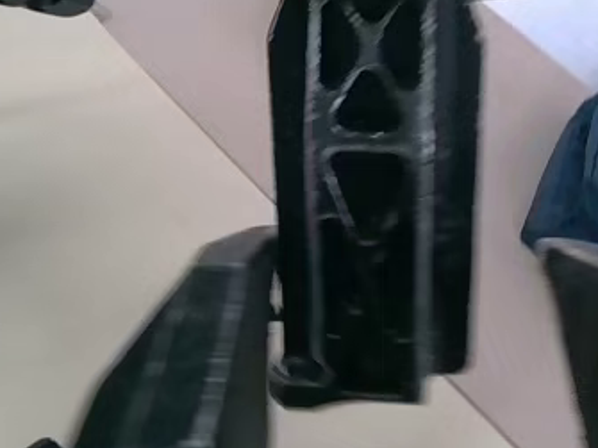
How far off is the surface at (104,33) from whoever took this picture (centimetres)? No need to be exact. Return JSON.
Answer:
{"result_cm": 42}
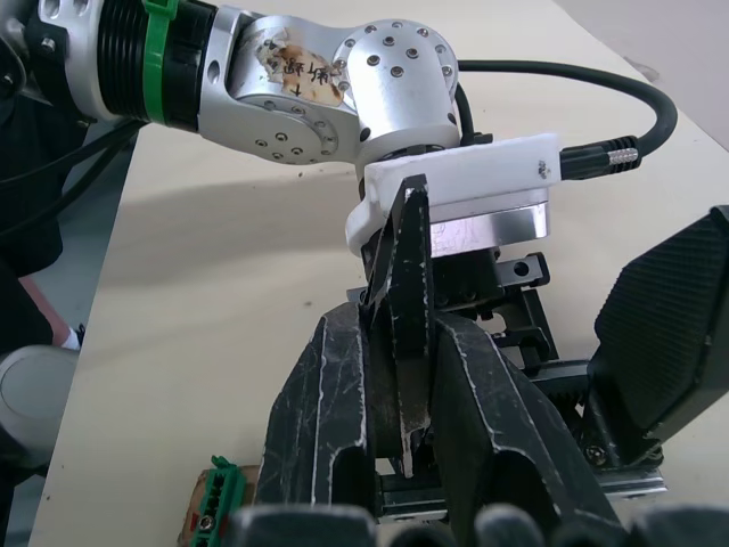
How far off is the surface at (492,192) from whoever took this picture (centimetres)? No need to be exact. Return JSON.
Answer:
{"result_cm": 11}
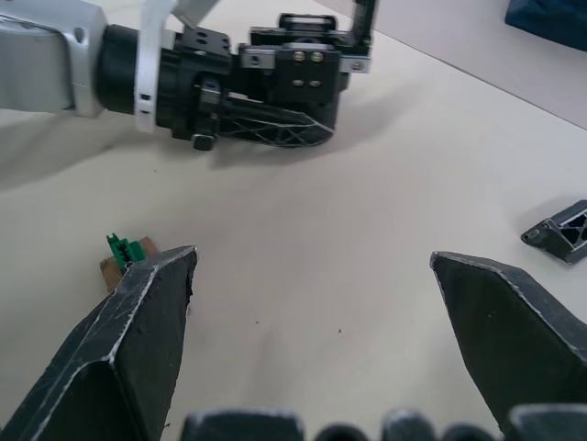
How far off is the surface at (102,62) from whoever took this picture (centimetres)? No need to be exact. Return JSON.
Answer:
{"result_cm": 19}
